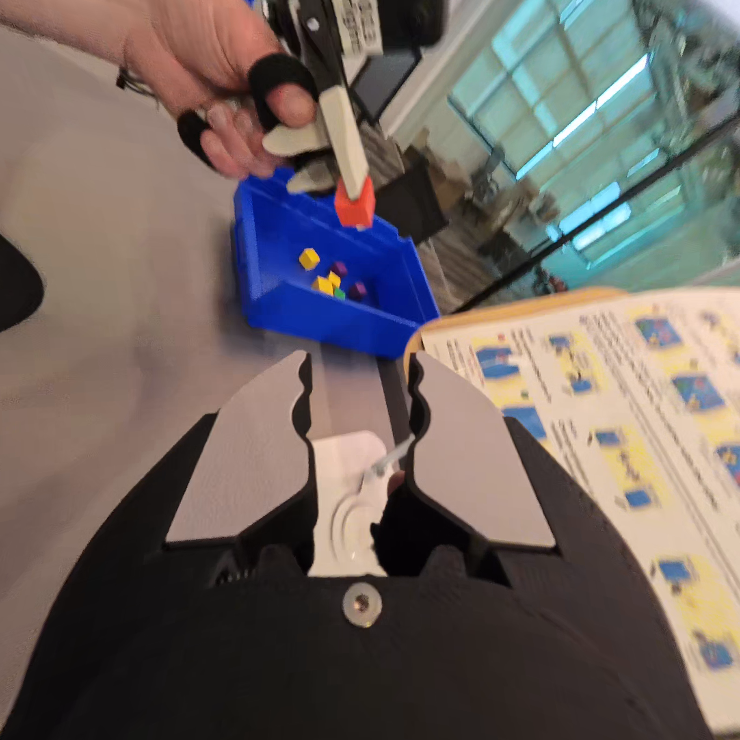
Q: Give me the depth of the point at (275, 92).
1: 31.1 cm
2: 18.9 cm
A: 2
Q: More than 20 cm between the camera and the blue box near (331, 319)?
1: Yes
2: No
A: 1
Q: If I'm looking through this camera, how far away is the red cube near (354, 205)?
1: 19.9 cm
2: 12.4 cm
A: 1
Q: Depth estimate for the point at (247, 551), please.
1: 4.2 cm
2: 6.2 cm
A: 2
